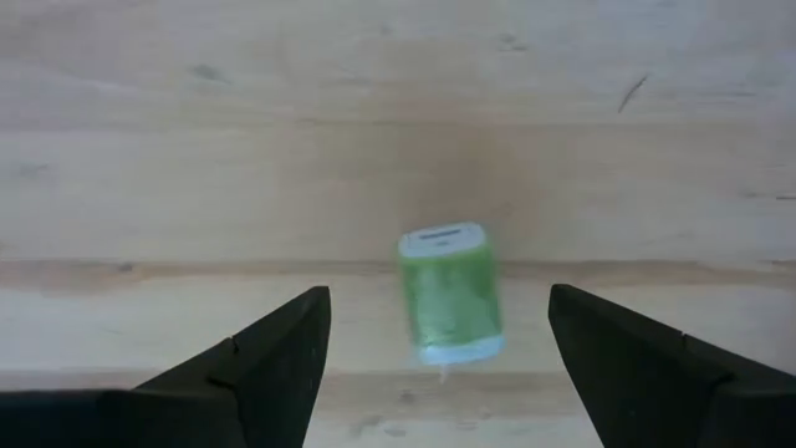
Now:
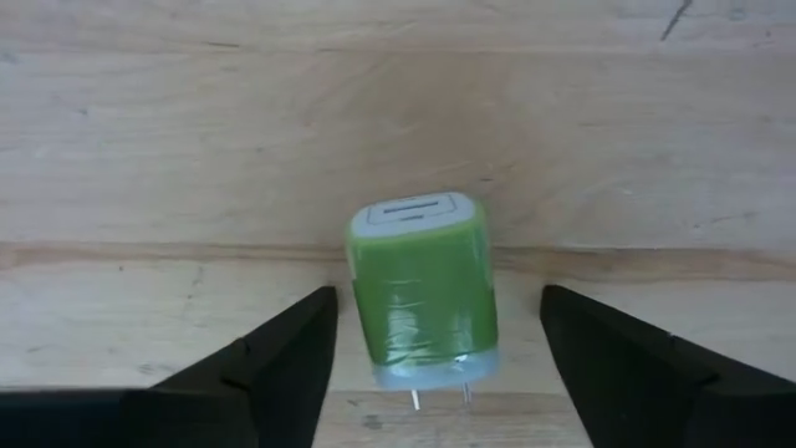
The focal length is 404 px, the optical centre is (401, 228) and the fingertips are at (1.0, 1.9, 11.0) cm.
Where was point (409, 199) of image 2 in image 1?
[436, 228]
